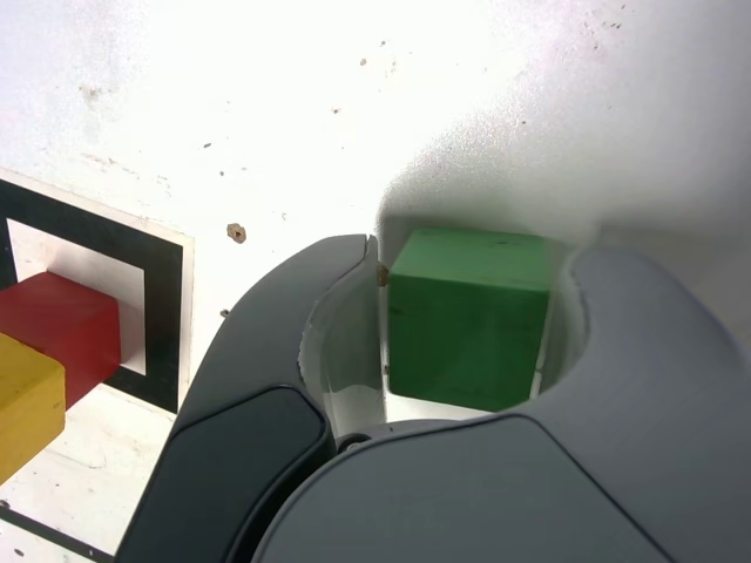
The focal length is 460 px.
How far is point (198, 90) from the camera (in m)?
0.15
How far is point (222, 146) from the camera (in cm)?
15.7
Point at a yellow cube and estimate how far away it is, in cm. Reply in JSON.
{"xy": [25, 399], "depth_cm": 15.8}
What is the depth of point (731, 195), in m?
0.12
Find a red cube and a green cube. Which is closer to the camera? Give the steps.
Red cube: at (65, 324), depth ≈ 18.6 cm
Green cube: at (469, 317), depth ≈ 11.4 cm
Compare the depths: 11.4 < 18.6
Closer to the camera: green cube
